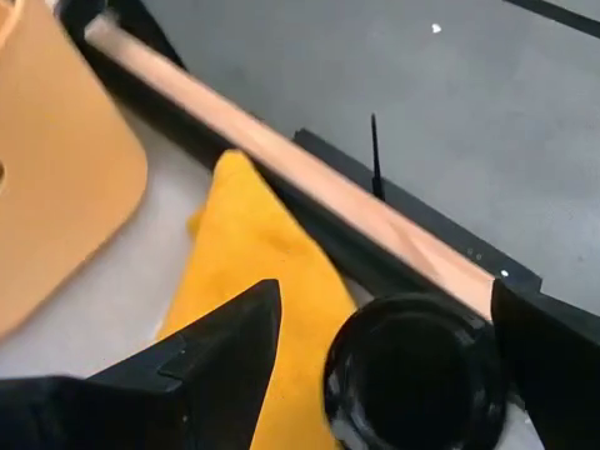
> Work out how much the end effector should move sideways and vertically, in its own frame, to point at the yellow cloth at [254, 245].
left 0.056 m, then down 0.022 m
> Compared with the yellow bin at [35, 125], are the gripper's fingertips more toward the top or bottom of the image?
bottom
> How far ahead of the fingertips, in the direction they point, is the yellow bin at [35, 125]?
0.074 m
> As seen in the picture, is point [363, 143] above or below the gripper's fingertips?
above
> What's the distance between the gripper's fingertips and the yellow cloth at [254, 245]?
0.104 m
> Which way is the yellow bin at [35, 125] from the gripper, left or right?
left
